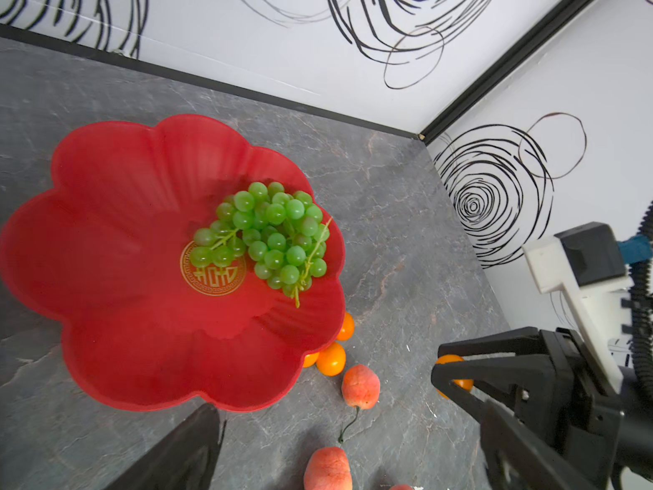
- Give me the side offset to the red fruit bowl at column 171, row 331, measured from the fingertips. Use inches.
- Left by 5.8 inches.
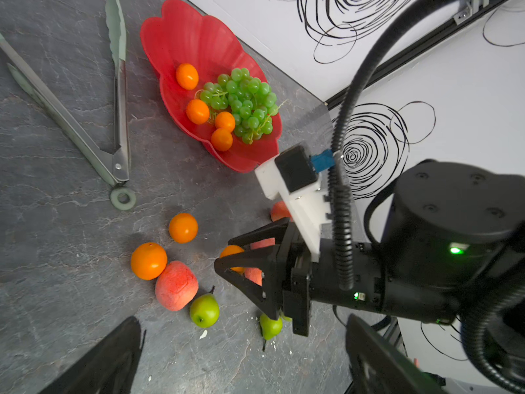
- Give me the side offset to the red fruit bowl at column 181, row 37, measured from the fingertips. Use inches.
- Left by 3.5 inches.
